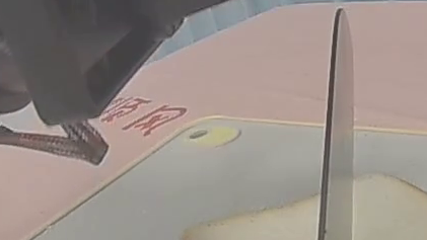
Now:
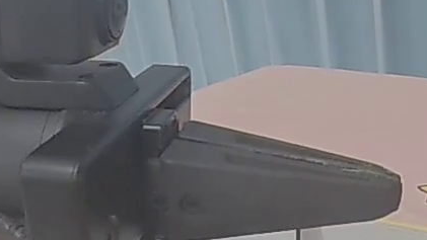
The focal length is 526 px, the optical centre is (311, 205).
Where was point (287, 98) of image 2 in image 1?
[296, 33]
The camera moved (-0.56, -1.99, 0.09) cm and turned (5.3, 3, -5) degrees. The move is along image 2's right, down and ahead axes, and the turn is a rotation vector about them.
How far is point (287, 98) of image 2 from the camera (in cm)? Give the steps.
In image 1: (296, 33)
Lens distortion: too large to triangulate
Estimated depth ≈ 56.3 cm
